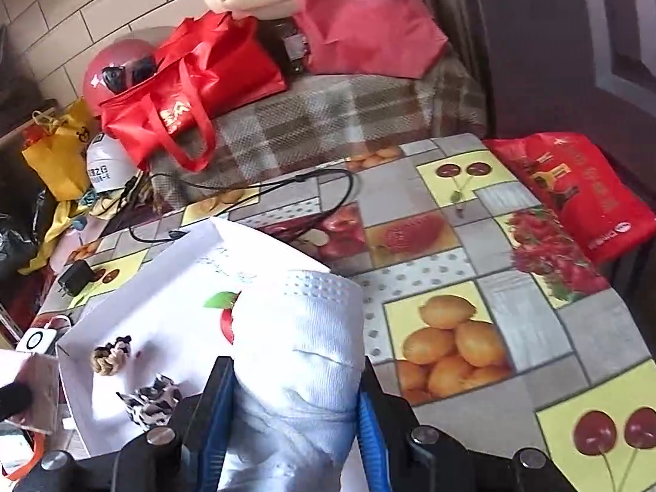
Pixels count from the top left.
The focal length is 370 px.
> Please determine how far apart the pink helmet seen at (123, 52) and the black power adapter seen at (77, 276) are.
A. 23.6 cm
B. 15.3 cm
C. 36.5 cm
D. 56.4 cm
D. 56.4 cm
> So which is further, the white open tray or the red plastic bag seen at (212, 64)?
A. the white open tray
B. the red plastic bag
B. the red plastic bag
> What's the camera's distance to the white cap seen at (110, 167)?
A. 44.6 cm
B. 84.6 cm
B. 84.6 cm
